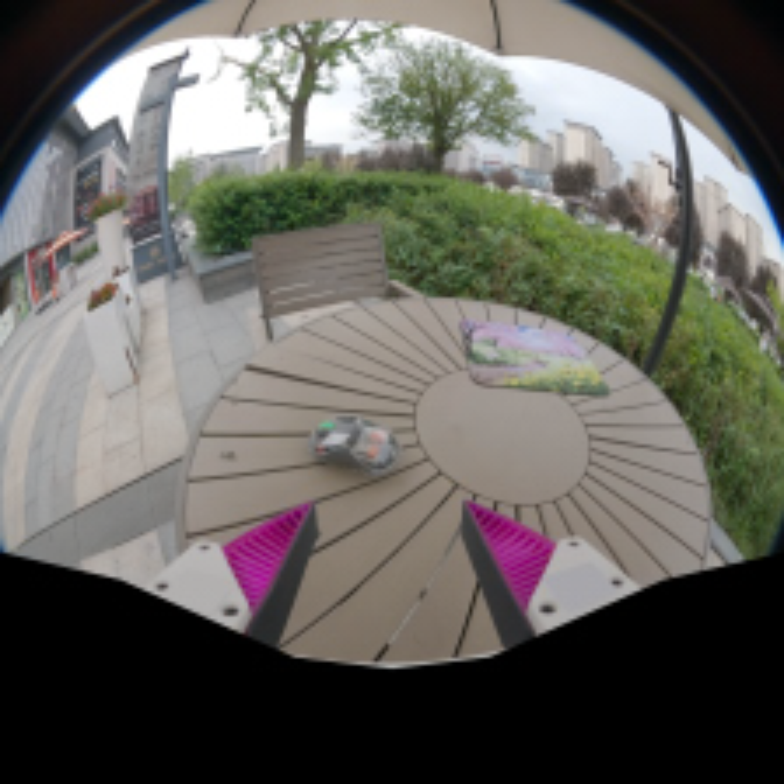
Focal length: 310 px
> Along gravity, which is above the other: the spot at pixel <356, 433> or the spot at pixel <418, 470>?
The spot at pixel <356, 433>
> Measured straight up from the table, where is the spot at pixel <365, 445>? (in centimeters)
2.5 cm
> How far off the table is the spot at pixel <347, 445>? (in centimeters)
2.6 cm
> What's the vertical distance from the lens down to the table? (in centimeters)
27.0 cm
